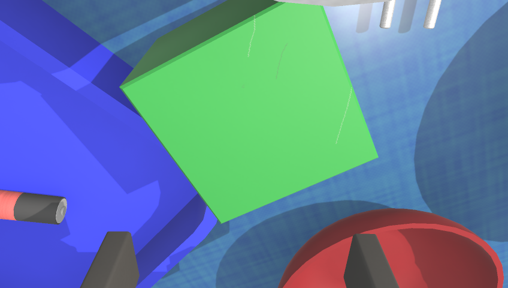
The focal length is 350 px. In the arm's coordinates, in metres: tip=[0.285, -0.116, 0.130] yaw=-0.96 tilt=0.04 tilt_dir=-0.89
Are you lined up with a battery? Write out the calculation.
Battery: pixel (32, 207)
Going straight down, the gripper lands at: (239, 165)
Gap right in the image: about -0.103 m
Gap up in the image: about -0.015 m
Image right, in the arm's axes = (cos(yaw), sin(yaw)) = (cos(-0.96), sin(-0.96)) = (0.574, -0.819)
Image up, in the arm's axes = (-sin(yaw), cos(yaw)) = (0.819, 0.574)
Move = gap right * image right + gap up * image up = -0.103 * (0.574, -0.819) + (-0.015) * (0.819, 0.574) = (-0.071, 0.076) m
Goal = tip + move = (0.285, -0.116) + (-0.071, 0.076) = (0.214, -0.040) m
Distance to move = sqrt((-0.071)^2 + 0.076^2) = 0.104 m
Lined up (within 0.02 m)? 0.104 >= 0.02, so no
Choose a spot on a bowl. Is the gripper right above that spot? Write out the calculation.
Bowl: pixel (402, 251)
Going straight down, the gripper lands at: (239, 165)
Gap right in the image: about 0.104 m
Gap up in the image: about -0.064 m
Image right, in the arm's axes = (cos(yaw), sin(yaw)) = (cos(-0.96), sin(-0.96)) = (0.574, -0.819)
Image up, in the arm's axes = (-sin(yaw), cos(yaw)) = (0.819, 0.574)
Move = gap right * image right + gap up * image up = 0.104 * (0.574, -0.819) + (-0.064) * (0.819, 0.574) = (0.007, -0.122) m
Goal = tip + move = (0.285, -0.116) + (0.007, -0.122) = (0.292, -0.238) m
Distance to move = sqrt(0.007^2 + (-0.122)^2) = 0.122 m
Lined up (within 0.02 m)? 0.122 >= 0.02, so no
